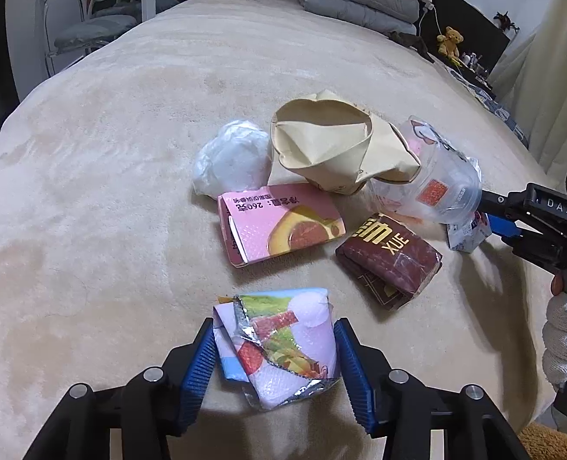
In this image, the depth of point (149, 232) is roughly 134 millimeters.
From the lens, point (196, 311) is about 119 millimeters away.
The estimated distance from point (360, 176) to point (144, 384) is 121 millimeters.
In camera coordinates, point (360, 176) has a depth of 123 millimeters.
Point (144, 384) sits 61 millimeters from the camera.
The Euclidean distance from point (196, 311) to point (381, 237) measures 111 millimeters.
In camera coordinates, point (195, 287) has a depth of 125 millimeters.
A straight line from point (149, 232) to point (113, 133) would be 107 millimeters long.
